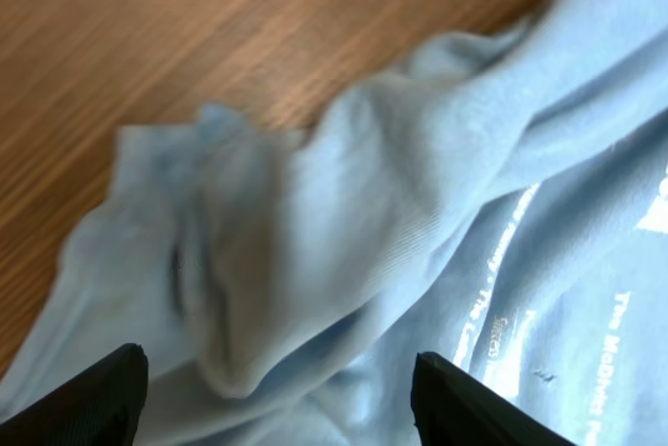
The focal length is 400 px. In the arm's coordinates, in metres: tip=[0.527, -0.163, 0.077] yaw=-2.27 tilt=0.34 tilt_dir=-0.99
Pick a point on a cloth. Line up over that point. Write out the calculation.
Cloth: at (285, 254)
Spot straight below the gripper: (261, 284)
Offset right in the picture ≈ 0.010 m
Offset up in the picture ≈ 0.012 m
Picture right, in the arm's axes = (cos(yaw), sin(yaw)) = (cos(-2.27), sin(-2.27)) = (-0.644, -0.765)
Picture up, in the arm's axes = (-sin(yaw), cos(yaw)) = (0.765, -0.644)
Move = offset right · picture right + offset up · picture up = 0.010 · (-0.644, -0.765) + 0.012 · (0.765, -0.644) = (0.003, -0.015) m
New position = tip + move = (0.527, -0.163) + (0.003, -0.015) = (0.530, -0.178) m
Length of the move = √(0.003² + (-0.015)²) = 0.015 m
Lined up before the move (within 0.02 m)? 0.015 < 0.02, so yes
